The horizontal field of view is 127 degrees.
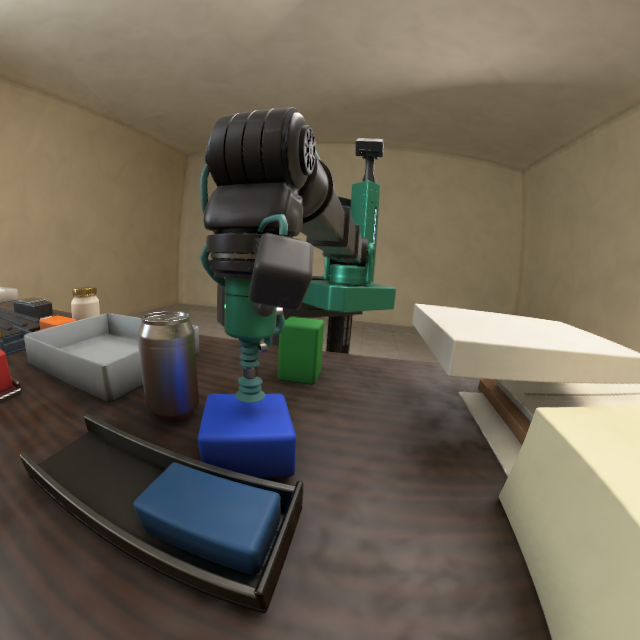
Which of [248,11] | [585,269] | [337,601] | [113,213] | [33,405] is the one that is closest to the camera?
[337,601]

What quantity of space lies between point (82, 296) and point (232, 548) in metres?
0.67

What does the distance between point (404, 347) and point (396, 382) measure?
3.09 metres

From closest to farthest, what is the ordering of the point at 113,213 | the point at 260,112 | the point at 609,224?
the point at 260,112
the point at 609,224
the point at 113,213

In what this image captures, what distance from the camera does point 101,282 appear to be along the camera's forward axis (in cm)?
327.1

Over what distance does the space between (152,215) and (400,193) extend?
4.16m

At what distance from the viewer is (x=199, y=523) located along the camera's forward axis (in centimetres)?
11.8

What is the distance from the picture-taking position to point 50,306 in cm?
60.8

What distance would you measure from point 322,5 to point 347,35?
0.43 metres

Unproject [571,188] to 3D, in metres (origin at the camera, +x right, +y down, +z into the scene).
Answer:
(3.294, -1.722, 2.476)

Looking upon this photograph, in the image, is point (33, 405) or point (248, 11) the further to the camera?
point (248, 11)

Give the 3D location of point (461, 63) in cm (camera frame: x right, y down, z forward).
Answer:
(130.8, -237.0, 168.2)

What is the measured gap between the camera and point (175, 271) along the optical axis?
5054 mm

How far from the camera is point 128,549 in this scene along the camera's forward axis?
0.335ft

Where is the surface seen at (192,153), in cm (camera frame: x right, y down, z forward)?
(-248.0, -323.9, 459.0)

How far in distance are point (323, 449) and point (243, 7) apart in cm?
277.4

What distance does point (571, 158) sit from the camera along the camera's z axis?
2.34m

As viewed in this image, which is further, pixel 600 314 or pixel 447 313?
pixel 600 314

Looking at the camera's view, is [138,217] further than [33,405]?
Yes

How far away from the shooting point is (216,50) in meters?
1.75

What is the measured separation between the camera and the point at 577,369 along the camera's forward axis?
0.19m

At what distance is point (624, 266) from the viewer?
1690 mm

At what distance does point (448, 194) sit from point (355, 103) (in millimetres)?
2160
